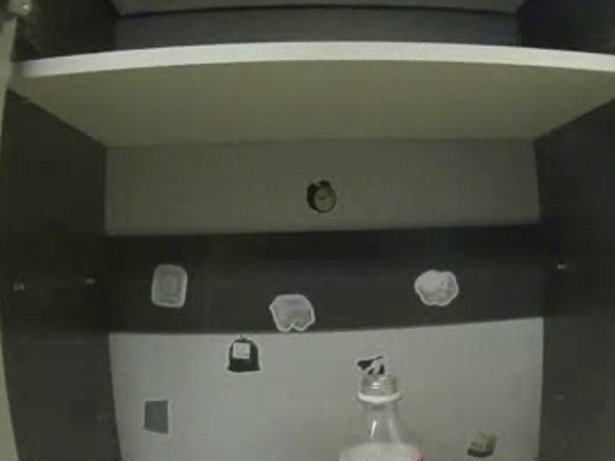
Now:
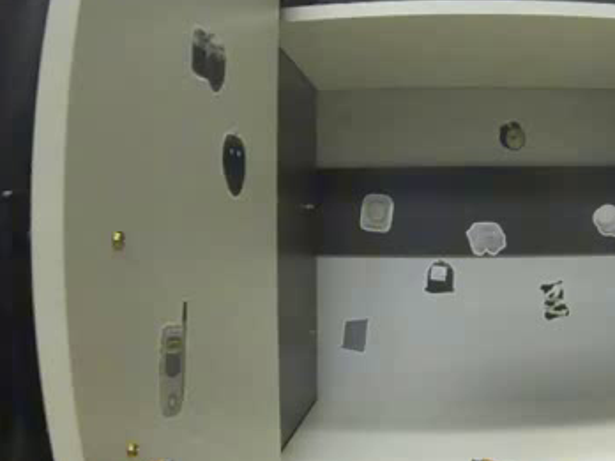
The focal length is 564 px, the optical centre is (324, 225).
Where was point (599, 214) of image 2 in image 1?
[423, 281]
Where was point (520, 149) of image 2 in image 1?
[330, 210]
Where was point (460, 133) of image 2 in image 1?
[263, 194]
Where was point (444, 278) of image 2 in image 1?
[247, 356]
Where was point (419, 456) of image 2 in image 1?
out of view
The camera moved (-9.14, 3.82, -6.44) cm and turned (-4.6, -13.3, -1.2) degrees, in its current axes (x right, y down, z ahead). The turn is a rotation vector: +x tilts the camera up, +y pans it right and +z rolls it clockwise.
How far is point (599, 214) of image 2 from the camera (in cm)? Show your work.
Same point in image 1: (423, 281)
Lens distortion: too large to triangulate
Depth by eye ≈ 62.0 cm
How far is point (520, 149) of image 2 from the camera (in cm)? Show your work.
Same point in image 1: (330, 210)
Lens distortion: too large to triangulate
Depth by eye ≈ 63.8 cm
